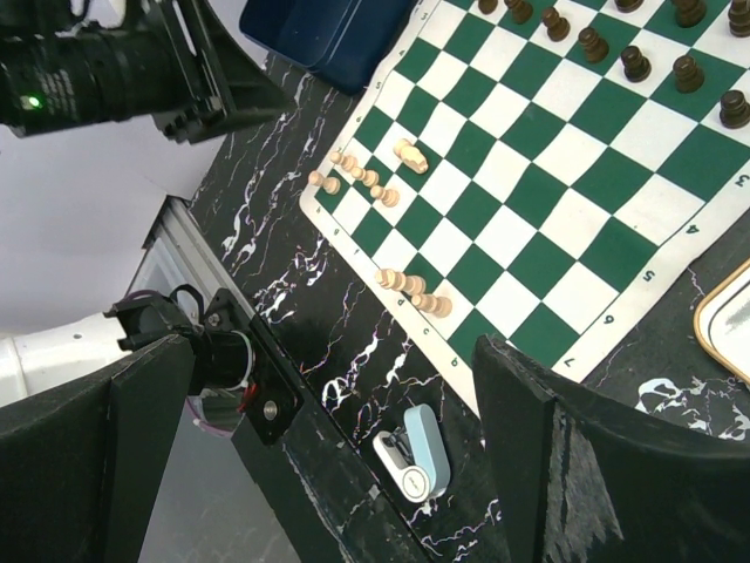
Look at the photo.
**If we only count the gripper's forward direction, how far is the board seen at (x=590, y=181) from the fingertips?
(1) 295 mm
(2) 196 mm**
(2) 196 mm

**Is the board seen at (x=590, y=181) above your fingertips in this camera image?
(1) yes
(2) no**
(1) yes

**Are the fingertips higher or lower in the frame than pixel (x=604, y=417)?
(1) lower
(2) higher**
(2) higher

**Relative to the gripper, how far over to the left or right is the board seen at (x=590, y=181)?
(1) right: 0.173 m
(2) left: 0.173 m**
(1) right: 0.173 m

